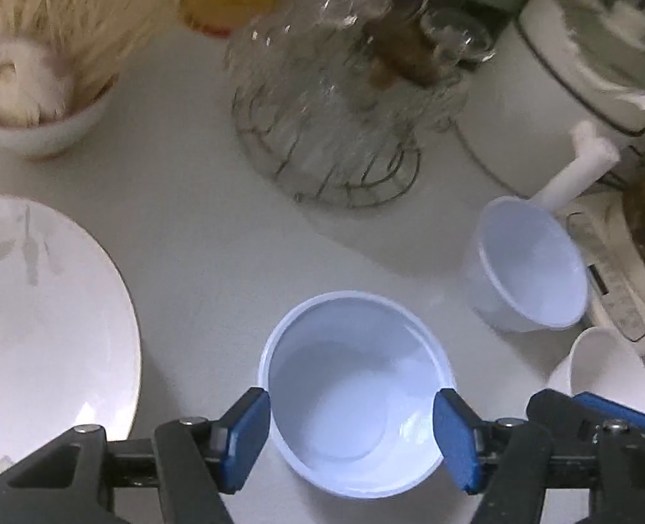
[INFO] closer: pixel x=387, y=116 or pixel x=602, y=312: Pixel x=387, y=116.
[INFO] farther item, pixel x=343, y=349 vs pixel x=591, y=116: Pixel x=591, y=116.
[INFO] estimated depth of pixel x=594, y=205: 18.0 in.
[INFO] depth reading for pixel x=613, y=131: 14.3 in.
[INFO] pixel x=471, y=318 z-depth: 14.5 in.
